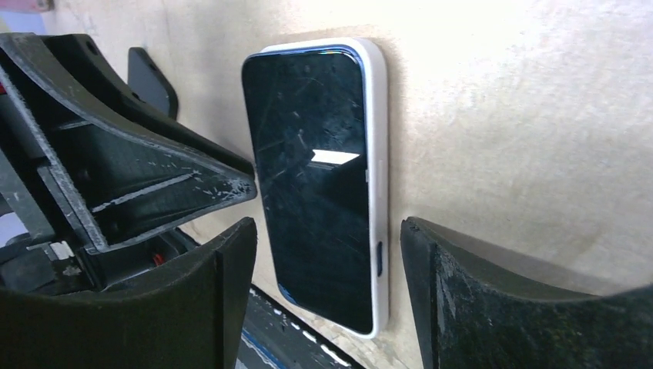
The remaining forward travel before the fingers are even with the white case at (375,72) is 0.034 m.
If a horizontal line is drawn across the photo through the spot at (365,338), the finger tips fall above it.
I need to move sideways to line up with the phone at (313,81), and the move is 0.006 m to the left.
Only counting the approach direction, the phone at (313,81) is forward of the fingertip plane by 0.043 m.
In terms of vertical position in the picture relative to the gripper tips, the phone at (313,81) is further up.
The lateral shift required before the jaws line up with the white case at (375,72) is 0.018 m to the right.
